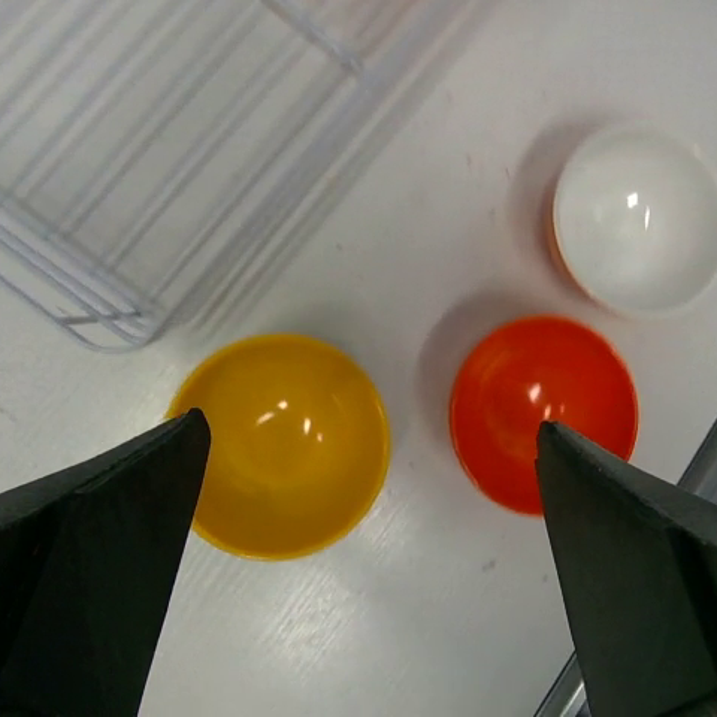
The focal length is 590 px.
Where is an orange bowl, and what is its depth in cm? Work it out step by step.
Position in the image: (539, 369)
Edge pixels: (460, 459), (618, 358)
Size in the image = sqrt((618 - 460)^2 + (459 - 358)^2) = 188 px
True size ≈ 11.1 cm
Distance = focal length * true size / size in the image = 590 * 11.1 / 188 = 34.8 cm
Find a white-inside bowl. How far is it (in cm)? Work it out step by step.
Position in the image: (640, 208)
Edge pixels: (640, 126), (640, 315)
Size in the image = 315 - 126 = 189 px
True size ≈ 11.5 cm
Distance = focal length * true size / size in the image = 590 * 11.5 / 189 = 35.9 cm
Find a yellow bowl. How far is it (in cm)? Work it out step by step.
Position in the image: (298, 466)
Edge pixels: (260, 336), (308, 553)
Size in the image = sqrt((308 - 260)^2 + (553 - 336)^2) = 222 px
True size ≈ 11.2 cm
Distance = focal length * true size / size in the image = 590 * 11.2 / 222 = 29.8 cm
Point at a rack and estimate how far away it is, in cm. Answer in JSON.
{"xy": [132, 157], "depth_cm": 34.2}
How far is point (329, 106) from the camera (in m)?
0.365
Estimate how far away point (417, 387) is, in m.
0.371
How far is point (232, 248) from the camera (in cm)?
35.1
